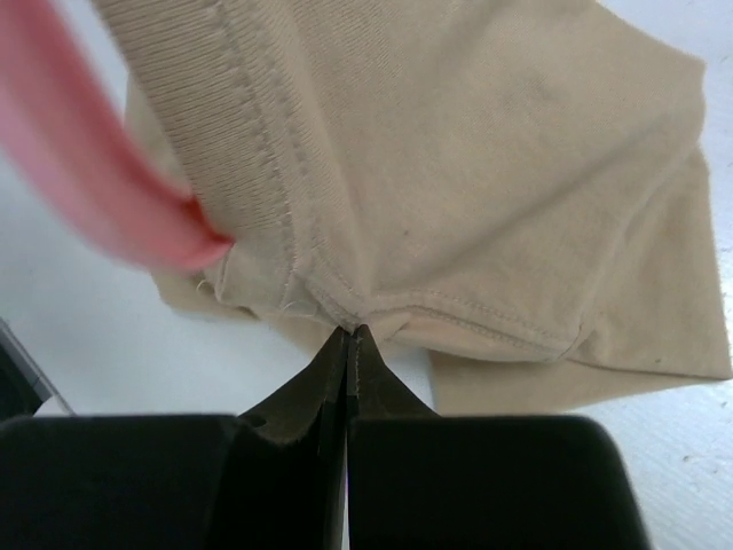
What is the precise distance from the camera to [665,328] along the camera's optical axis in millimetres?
177

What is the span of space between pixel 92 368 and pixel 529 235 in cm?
27.4

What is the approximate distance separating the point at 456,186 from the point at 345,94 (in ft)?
0.180

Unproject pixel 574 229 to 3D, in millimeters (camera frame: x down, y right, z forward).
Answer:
(-20, 83, 183)

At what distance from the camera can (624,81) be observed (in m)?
0.194

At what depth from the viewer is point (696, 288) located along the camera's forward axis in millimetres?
177

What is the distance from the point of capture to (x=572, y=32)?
19.9 centimetres

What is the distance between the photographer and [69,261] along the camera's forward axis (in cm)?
32.5

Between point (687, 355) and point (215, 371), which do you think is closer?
point (687, 355)

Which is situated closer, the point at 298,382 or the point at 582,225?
the point at 298,382

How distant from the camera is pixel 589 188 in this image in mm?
186

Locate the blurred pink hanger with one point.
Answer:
[104, 172]

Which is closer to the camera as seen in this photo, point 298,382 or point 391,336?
point 298,382

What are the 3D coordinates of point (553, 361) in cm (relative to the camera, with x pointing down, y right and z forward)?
(3.4, 7.6, 18.5)

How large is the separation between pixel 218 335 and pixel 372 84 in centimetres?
16.6

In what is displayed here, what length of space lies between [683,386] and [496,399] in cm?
7.1

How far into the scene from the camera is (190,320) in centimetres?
27.0

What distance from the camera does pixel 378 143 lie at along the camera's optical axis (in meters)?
0.170

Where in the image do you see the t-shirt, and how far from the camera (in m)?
[458,172], 0.180 m
